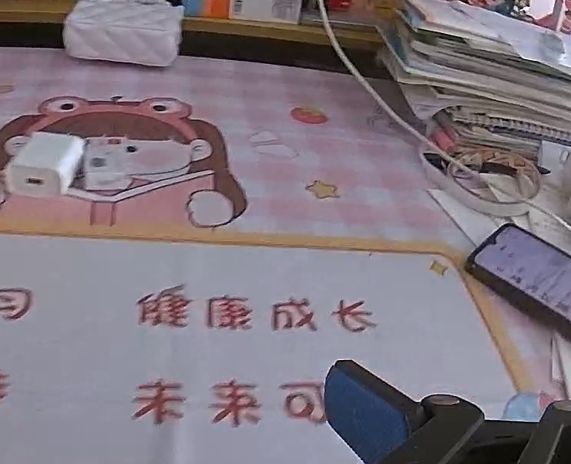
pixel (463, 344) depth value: 33.3 centimetres
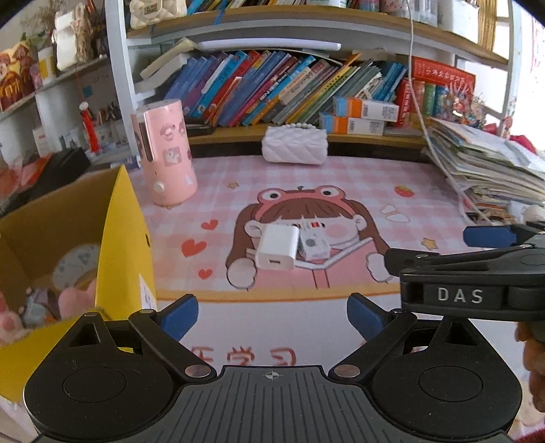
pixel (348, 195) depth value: 39.5 centimetres
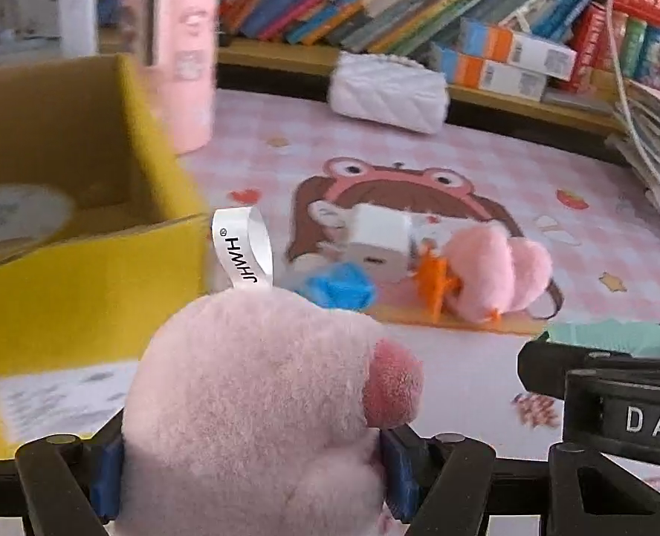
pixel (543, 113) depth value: 64.2 centimetres
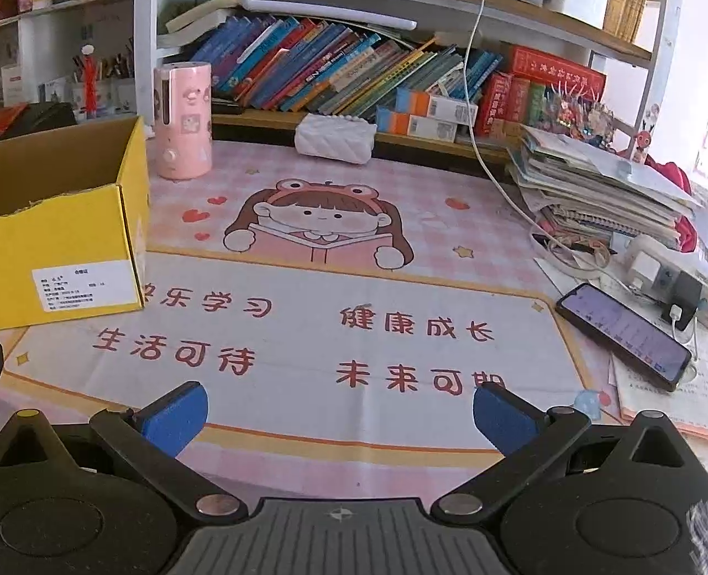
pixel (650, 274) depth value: 40.9 centimetres
